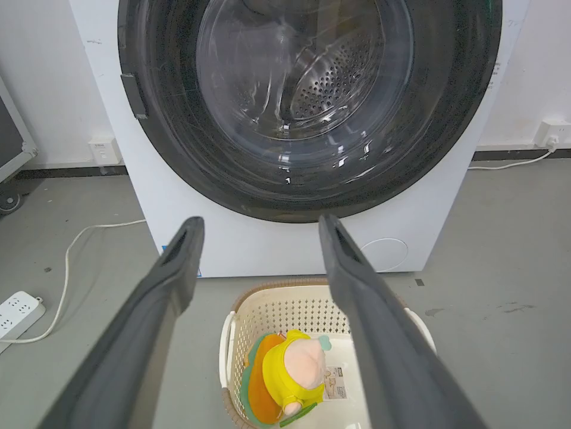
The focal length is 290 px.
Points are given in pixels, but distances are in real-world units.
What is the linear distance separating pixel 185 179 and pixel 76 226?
0.68 meters

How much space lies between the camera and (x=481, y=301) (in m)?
0.68

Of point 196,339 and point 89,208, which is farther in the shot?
point 89,208

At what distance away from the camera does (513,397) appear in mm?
523

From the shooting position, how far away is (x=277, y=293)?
533 millimetres

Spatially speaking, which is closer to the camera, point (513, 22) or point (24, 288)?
point (513, 22)

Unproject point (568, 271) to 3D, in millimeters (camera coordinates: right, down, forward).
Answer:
(709, 143, 734)

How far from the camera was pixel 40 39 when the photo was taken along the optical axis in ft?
2.66

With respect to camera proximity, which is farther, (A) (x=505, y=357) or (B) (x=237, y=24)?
(A) (x=505, y=357)

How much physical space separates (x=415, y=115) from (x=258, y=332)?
18.20 inches

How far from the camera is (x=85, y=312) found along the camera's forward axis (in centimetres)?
65.6

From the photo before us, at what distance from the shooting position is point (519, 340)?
60.4cm

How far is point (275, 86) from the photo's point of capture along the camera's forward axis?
1.506 ft

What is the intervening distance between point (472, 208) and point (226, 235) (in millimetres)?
785

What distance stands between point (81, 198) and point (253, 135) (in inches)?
34.78

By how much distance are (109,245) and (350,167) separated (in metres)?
0.74

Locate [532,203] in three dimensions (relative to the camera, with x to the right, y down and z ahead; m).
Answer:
(0.788, -0.035, 0.942)

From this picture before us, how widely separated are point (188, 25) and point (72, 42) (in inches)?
29.63

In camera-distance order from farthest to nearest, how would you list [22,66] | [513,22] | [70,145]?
[70,145]
[22,66]
[513,22]

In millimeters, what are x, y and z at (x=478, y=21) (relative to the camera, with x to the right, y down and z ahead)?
(232, -233, 343)

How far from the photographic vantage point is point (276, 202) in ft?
1.64

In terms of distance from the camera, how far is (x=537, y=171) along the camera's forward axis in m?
1.08

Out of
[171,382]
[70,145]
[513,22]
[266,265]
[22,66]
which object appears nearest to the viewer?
[513,22]
